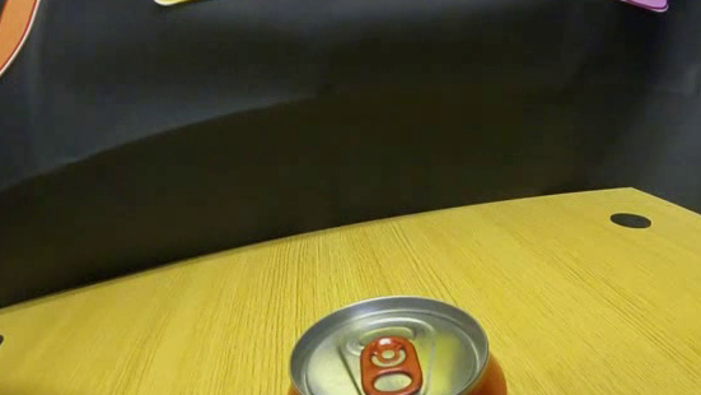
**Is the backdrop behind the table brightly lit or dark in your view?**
The backdrop looks dark.

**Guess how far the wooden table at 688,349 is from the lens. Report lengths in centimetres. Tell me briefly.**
The camera is 18 cm from the wooden table at 688,349.

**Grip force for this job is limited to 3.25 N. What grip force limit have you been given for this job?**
The grip force limit is 3.25 N.

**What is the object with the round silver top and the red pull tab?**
A drink can

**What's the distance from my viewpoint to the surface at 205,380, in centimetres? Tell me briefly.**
Close to 25 cm.

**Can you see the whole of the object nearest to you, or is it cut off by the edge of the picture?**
It is cut off by the bottom edge of the picture.

